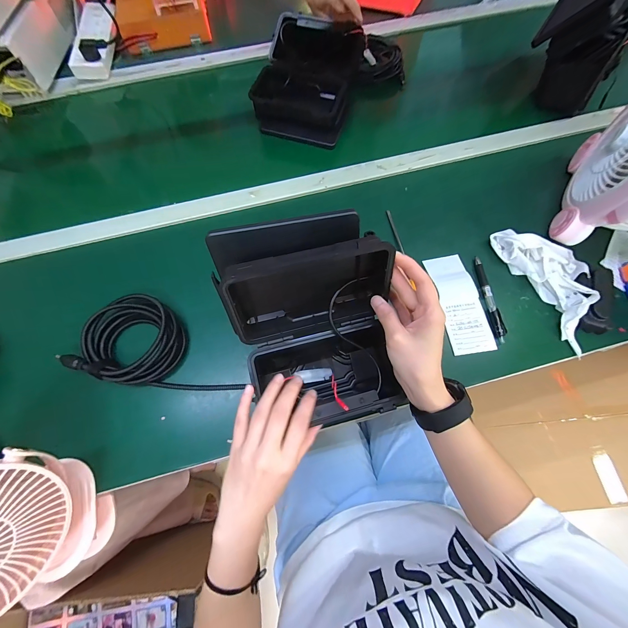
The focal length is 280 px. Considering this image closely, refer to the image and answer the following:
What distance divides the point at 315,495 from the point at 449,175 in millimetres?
601

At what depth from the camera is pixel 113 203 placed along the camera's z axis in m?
0.871

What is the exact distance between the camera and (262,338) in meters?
0.327

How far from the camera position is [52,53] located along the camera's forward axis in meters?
0.640

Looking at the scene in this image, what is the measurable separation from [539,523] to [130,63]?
3.732ft

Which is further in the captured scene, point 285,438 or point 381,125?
point 381,125

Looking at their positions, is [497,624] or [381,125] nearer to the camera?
[497,624]

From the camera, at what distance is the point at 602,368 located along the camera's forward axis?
0.790 metres

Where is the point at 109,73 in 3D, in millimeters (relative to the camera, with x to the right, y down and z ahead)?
(-469, -552, 644)

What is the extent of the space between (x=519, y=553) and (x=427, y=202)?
1.631ft

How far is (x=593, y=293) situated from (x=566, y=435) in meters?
0.579

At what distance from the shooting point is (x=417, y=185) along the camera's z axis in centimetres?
51.5

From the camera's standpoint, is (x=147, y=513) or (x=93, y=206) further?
(x=93, y=206)

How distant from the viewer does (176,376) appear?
41.1cm

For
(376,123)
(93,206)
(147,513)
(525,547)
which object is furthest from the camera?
(376,123)

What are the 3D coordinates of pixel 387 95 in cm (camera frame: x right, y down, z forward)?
(17.7, -53.1, 68.2)

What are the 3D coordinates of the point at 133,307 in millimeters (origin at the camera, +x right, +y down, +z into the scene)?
(-278, -11, 433)

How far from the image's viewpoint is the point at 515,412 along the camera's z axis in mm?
790

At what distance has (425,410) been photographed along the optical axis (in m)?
0.300

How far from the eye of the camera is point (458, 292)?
1.488ft

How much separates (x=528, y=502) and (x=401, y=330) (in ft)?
0.768

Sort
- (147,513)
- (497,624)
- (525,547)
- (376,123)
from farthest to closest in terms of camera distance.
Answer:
(376,123)
(147,513)
(525,547)
(497,624)

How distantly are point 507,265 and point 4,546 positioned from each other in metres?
0.716
